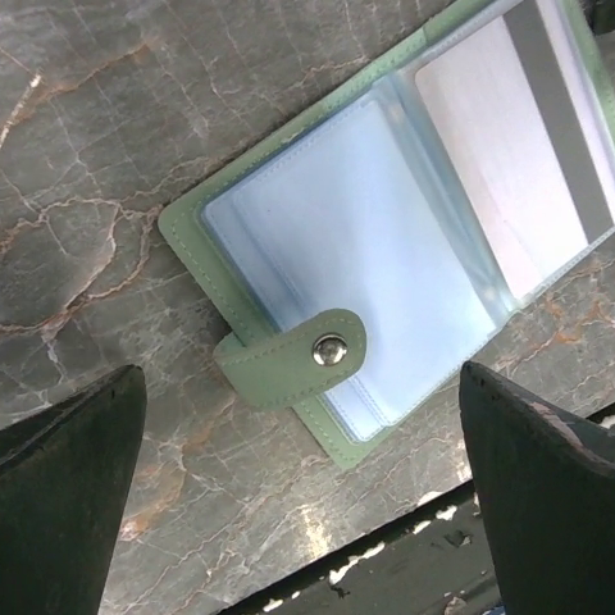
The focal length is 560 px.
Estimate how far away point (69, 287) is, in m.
0.148
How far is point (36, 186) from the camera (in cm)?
14.0
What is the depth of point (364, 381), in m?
0.175
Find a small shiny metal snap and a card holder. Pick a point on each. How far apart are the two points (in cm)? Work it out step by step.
Small shiny metal snap: pixel (331, 346), depth: about 15.0 cm
Card holder: pixel (331, 236), depth: about 16.4 cm
Offset in the image plane: about 3.2 cm
Depth offset = 16.4 - 15.0 = 1.4 cm
Total distance = sqrt(offset in the image plane^2 + depth offset^2) = sqrt(3.2^2 + 1.4^2) = 3.5 cm
